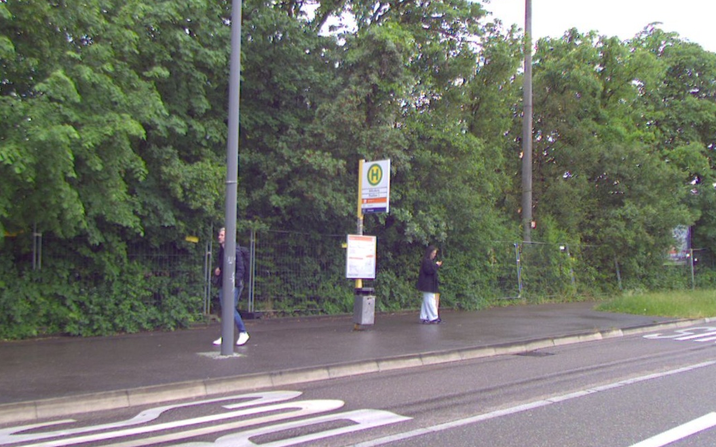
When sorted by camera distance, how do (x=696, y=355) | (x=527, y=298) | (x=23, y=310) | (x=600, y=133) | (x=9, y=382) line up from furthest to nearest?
1. (x=600, y=133)
2. (x=527, y=298)
3. (x=696, y=355)
4. (x=23, y=310)
5. (x=9, y=382)

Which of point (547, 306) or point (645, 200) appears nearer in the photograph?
point (547, 306)

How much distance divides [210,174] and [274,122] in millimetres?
3133

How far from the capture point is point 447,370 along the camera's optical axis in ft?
32.7

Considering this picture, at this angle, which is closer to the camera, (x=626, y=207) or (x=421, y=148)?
(x=421, y=148)

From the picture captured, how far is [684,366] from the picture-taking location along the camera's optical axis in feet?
34.4

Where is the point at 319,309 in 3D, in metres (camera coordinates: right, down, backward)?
(-0.94, 2.02, -16.31)

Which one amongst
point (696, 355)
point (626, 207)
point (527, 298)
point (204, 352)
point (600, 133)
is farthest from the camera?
point (600, 133)

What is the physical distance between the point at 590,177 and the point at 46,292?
26057 mm

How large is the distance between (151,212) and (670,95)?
2986cm

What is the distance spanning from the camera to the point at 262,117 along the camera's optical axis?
15.9m

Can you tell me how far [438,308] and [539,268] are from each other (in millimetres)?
6102

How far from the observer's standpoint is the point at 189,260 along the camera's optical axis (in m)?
13.9

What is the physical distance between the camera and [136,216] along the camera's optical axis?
11.8 m

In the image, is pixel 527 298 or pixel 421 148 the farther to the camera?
pixel 527 298

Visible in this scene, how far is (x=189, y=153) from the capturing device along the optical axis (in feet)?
47.0

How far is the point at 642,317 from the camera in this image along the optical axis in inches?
682

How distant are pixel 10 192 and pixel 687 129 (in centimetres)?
3171

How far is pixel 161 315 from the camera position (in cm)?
1291

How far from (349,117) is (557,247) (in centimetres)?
1192

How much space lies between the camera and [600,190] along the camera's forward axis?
28.6 meters

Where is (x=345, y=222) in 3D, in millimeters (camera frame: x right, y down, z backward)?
(-332, -20, -16519)

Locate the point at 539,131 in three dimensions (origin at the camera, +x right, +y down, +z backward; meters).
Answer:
(7.07, -3.44, -27.03)
